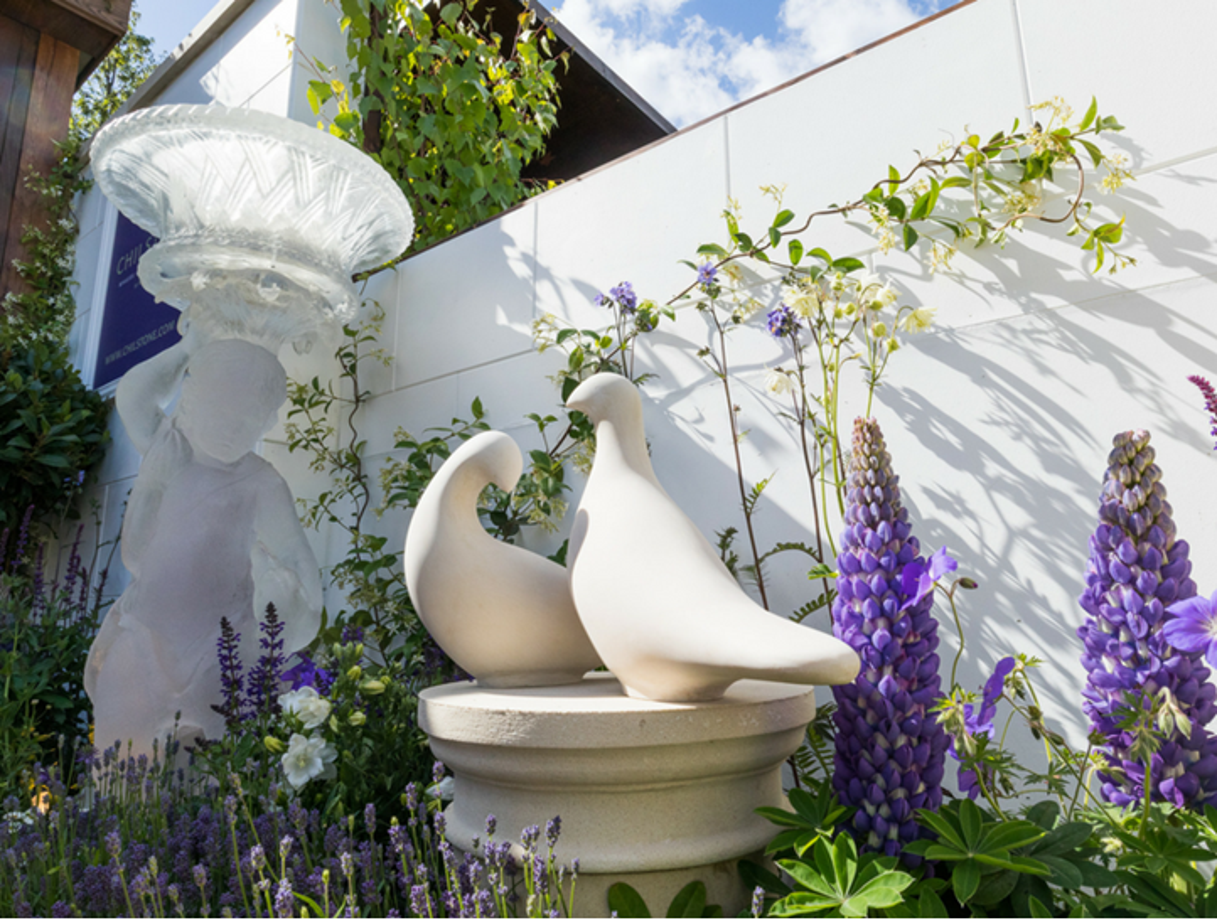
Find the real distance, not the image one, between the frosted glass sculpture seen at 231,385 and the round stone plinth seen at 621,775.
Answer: 101.6 cm
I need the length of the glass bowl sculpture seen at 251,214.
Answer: 51.3 cm
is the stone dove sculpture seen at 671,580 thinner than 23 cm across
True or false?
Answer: true
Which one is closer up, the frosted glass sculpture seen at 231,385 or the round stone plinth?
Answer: the round stone plinth
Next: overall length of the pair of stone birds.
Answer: 50.9 cm
